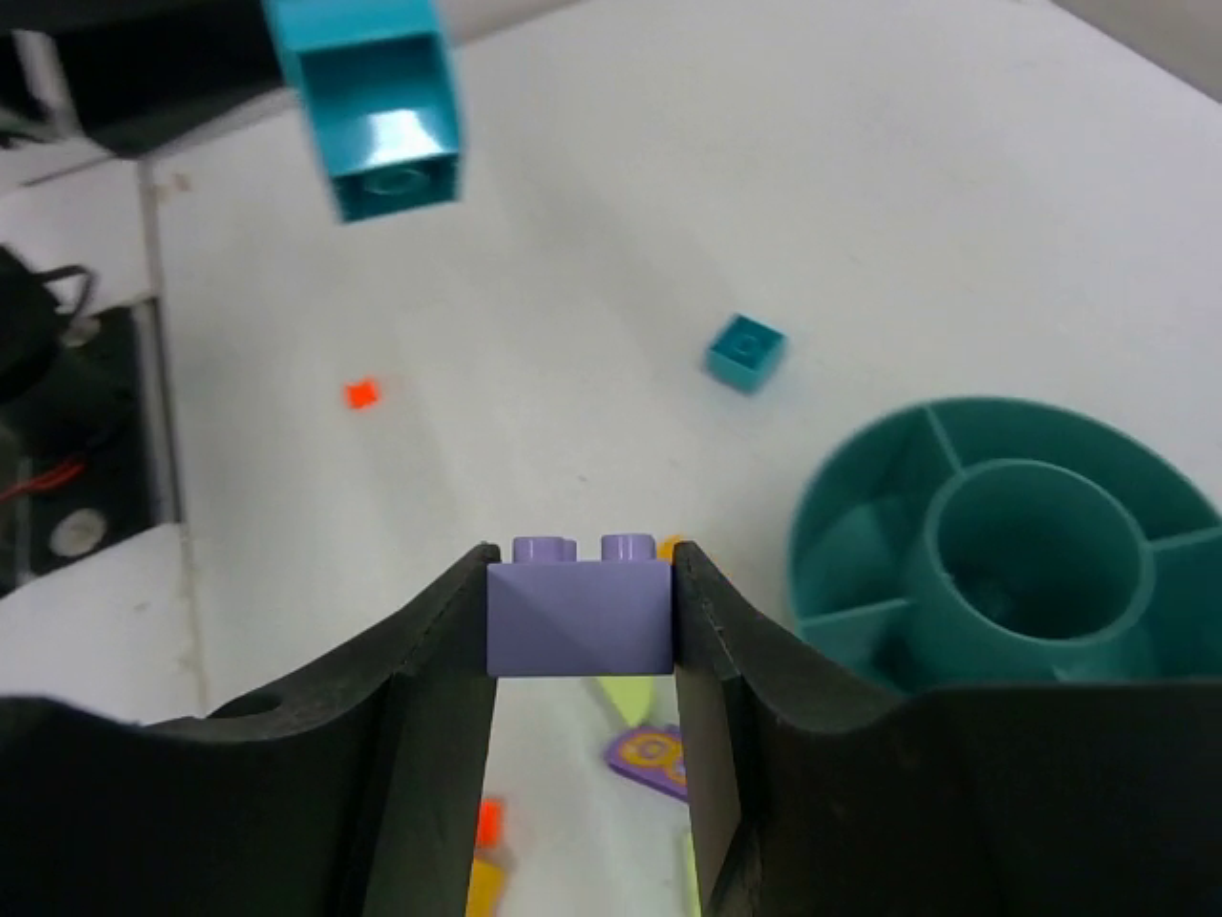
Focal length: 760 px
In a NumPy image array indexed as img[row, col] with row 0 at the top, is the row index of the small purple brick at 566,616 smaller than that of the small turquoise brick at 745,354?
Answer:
No
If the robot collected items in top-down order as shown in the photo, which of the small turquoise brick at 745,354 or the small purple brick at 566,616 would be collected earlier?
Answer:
The small turquoise brick
